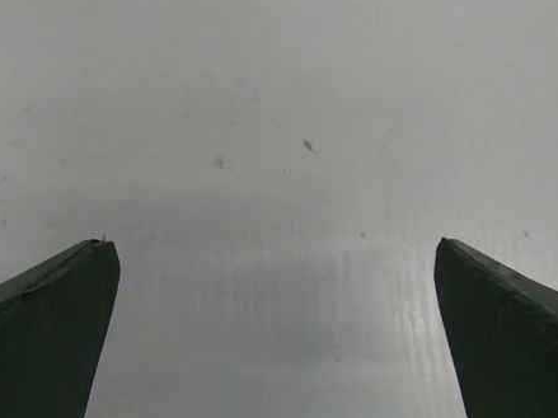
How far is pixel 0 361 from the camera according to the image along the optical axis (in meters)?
0.090

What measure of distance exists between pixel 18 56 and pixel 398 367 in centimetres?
18.4

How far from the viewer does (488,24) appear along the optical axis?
213 mm

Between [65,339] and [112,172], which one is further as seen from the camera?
[112,172]

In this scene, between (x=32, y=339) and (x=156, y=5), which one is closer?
(x=32, y=339)

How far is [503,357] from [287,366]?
10.2cm

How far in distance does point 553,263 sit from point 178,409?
0.468 ft

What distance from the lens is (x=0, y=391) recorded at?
3.55 inches

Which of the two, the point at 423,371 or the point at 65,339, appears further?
the point at 423,371

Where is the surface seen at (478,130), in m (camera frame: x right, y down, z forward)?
(0.075, -0.030, 0.206)

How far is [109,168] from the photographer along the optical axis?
0.672 ft

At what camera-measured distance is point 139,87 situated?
8.24 inches

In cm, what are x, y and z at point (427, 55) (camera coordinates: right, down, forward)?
(5.7, -5.9, 21.1)

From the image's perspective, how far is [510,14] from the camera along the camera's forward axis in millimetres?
213

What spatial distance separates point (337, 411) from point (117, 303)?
8.6 cm

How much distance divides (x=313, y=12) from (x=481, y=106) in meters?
0.074

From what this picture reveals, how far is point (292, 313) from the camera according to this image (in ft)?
0.648

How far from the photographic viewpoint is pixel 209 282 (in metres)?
0.199

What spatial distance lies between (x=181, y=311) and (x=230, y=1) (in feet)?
0.394

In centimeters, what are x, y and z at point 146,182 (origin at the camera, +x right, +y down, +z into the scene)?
(-4.9, -1.0, 20.4)

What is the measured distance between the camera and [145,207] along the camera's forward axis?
0.665 feet
